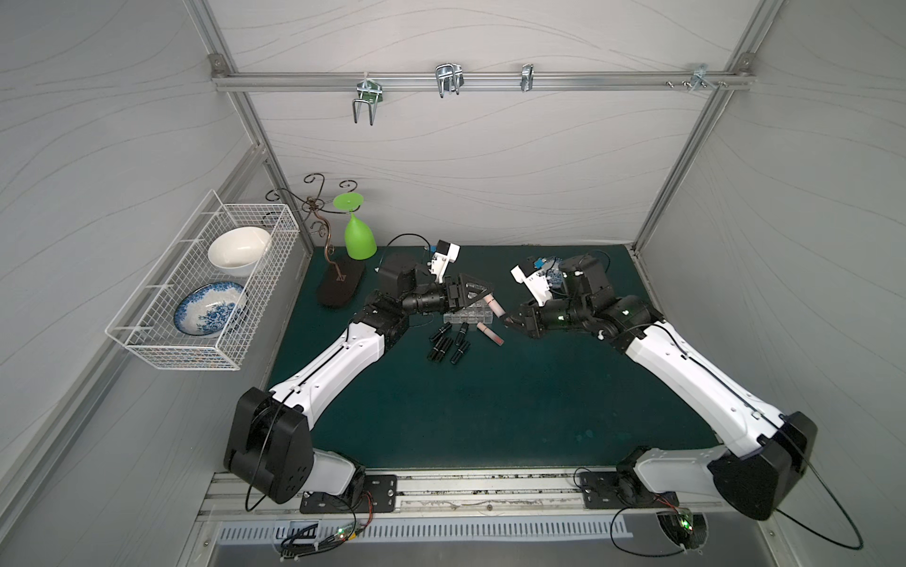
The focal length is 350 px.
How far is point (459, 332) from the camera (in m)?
1.000
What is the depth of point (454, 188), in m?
1.112
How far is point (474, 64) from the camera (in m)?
0.820
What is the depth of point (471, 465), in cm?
78.5
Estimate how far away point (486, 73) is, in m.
0.828
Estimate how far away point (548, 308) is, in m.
0.637
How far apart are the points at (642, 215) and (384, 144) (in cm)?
88.2
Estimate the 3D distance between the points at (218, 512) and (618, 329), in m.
0.877
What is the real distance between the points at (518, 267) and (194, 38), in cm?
84.9
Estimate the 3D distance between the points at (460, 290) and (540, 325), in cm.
16.2
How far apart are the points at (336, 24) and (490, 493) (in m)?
1.088
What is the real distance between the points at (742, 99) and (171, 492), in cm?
149.7
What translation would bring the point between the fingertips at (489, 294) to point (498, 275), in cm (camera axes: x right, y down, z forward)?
1.5, -4.0, -4.8
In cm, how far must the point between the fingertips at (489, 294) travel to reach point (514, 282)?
7.0
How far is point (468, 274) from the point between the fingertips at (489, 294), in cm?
7.9
